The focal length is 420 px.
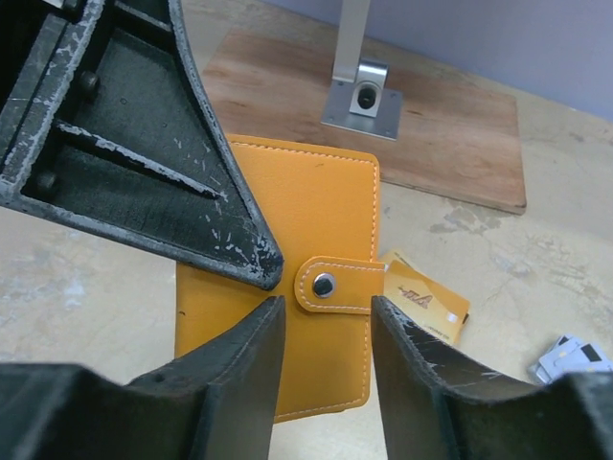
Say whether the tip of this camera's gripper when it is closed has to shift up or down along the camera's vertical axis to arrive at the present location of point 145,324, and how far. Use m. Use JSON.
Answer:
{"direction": "down", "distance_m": 0.056}

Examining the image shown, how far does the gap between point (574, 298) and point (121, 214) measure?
0.47 metres

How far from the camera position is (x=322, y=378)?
15.6 cm

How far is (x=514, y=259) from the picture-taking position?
0.46m

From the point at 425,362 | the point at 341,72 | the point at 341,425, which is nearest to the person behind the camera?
the point at 425,362

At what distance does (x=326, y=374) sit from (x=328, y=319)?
2.1 cm

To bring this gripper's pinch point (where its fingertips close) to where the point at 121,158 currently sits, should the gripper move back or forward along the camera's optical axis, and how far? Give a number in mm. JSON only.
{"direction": "back", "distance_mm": 26}

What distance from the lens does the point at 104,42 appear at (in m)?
0.12

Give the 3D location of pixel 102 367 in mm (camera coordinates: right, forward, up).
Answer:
(-171, 355, -115)

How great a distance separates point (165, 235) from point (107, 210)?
17 mm

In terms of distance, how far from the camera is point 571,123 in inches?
23.84

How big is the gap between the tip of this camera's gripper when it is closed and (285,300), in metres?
0.01

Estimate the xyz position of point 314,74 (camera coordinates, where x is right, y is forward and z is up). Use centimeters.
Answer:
(1.2, 58.8, 21.9)

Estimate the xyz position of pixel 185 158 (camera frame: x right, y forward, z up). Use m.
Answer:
(-0.038, 0.133, 0.022)

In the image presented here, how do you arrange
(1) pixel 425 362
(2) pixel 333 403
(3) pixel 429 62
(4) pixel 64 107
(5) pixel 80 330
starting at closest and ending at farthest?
1. (1) pixel 425 362
2. (4) pixel 64 107
3. (2) pixel 333 403
4. (5) pixel 80 330
5. (3) pixel 429 62

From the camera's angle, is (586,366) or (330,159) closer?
(330,159)

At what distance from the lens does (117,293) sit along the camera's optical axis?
0.39 meters

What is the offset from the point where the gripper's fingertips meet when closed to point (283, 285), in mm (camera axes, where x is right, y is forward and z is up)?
(-15, 4, 8)

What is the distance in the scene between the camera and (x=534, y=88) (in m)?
0.64

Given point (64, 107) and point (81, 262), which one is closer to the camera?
point (64, 107)

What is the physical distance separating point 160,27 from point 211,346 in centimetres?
9.2

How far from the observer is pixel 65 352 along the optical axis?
1.181 feet

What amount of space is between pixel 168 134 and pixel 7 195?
0.04 m

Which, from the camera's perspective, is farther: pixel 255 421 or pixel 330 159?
pixel 330 159

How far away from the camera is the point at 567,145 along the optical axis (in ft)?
1.89

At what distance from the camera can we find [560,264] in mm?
457

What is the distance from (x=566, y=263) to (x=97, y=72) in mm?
499
